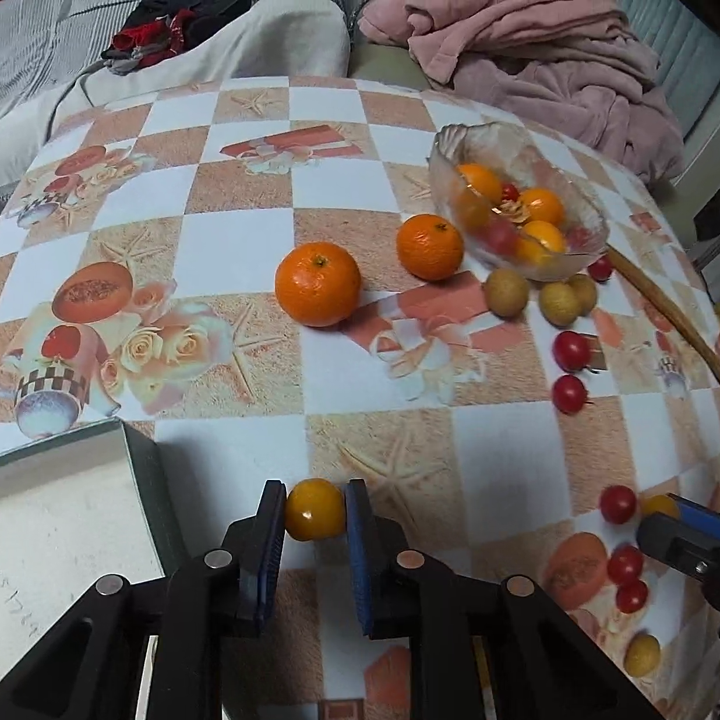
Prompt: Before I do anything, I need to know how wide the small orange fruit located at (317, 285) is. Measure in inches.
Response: 1.5in

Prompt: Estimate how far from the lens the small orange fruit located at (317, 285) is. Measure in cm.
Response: 14.3cm

